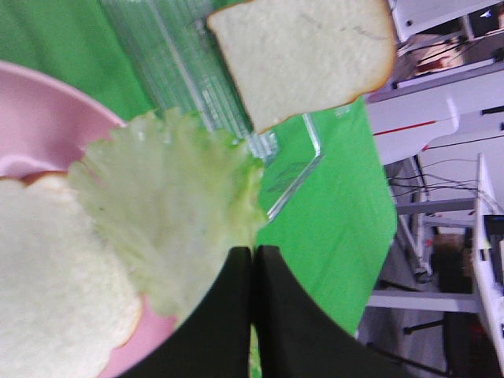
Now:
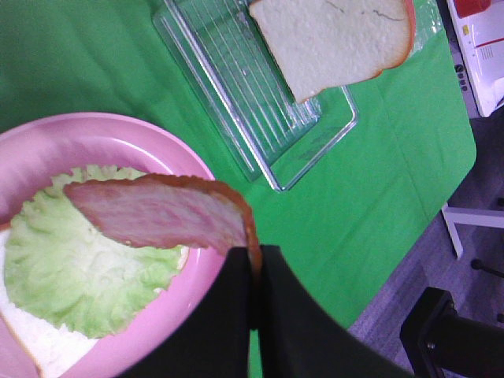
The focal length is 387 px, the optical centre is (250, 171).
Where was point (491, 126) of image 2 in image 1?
hidden
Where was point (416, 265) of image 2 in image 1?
hidden
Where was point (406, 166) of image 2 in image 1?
[348, 222]
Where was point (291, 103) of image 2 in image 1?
[250, 133]
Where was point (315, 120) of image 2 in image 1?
[272, 156]
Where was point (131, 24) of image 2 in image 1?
out of view
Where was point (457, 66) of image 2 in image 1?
hidden
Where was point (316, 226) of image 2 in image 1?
hidden
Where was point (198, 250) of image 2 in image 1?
[142, 309]
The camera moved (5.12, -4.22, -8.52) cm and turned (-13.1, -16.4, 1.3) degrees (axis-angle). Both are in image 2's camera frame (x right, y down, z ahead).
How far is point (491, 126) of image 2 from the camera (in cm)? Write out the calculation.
In image 1: hidden, so can't triangulate
Depth ≈ 222.9 cm
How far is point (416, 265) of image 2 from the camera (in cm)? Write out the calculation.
In image 1: hidden, so can't triangulate
Depth ≈ 172.5 cm
